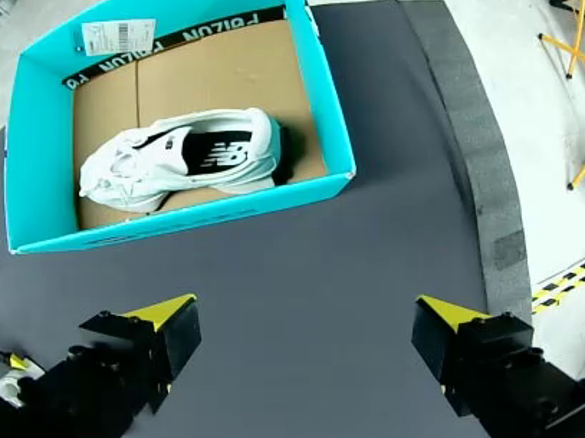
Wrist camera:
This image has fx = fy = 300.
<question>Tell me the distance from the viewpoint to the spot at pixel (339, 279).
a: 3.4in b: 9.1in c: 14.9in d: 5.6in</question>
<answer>c</answer>
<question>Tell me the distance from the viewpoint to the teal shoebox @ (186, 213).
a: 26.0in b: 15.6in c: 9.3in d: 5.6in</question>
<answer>c</answer>
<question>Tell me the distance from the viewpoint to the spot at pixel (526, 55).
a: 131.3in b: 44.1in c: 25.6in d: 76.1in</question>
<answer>b</answer>
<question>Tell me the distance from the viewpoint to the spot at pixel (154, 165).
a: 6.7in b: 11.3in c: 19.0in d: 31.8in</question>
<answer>b</answer>
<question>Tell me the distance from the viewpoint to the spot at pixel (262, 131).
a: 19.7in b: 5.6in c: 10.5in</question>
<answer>c</answer>
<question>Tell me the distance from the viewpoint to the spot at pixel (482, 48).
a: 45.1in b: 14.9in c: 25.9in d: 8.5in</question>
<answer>a</answer>
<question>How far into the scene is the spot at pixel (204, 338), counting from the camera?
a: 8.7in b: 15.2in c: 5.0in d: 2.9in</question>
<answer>b</answer>
